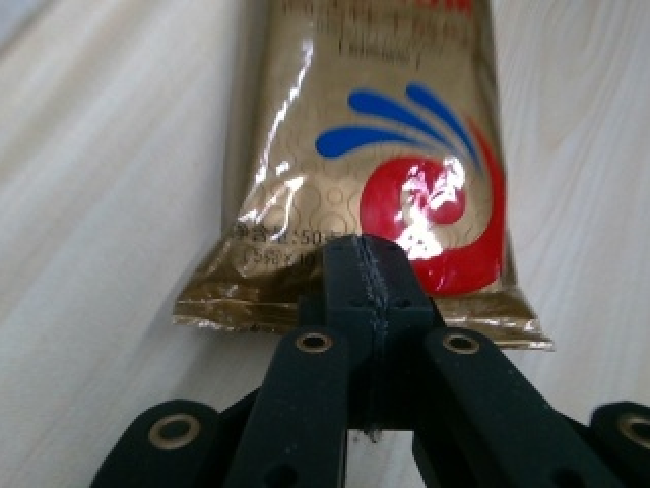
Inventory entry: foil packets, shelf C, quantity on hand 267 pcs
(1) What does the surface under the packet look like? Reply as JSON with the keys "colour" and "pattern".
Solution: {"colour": "pale beige-grey", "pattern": "wood grain"}
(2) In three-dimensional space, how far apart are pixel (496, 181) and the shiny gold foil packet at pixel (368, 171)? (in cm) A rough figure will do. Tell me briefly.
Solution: ~4 centimetres
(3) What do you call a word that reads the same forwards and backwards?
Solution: A palindrome
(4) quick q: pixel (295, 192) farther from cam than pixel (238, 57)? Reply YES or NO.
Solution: NO
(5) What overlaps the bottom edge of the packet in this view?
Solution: The black gripper jaws
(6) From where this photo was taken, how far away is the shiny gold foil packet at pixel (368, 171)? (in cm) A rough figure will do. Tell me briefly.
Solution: Estimated at 11 centimetres.
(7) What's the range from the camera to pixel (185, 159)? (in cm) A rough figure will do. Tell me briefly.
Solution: That's 13 centimetres.
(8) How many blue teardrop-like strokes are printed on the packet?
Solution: Three
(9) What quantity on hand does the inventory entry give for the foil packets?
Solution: The entry gives 267 pcs on hand.
